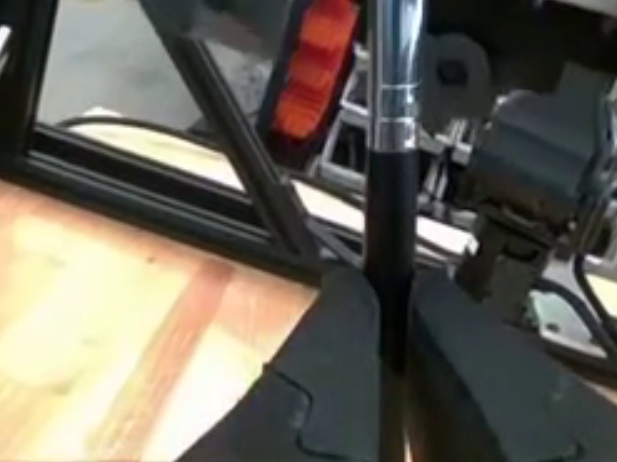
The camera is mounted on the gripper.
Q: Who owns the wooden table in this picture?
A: The photo can't tell me that.
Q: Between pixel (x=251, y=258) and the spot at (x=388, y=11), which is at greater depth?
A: Pixel (x=251, y=258) is more distant.
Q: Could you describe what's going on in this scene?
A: Two dark gripper fingers are closed around a slim upright object that is black lower down and shiny silver higher up. Beneath them is a light wooden surface with a black frame running across it. Behind that are dark mechanical-looking parts, cables and a bright orange-red ridged piece.
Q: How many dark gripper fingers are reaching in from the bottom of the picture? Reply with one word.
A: Two
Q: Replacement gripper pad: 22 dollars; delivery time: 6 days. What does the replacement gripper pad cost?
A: 22 dollars
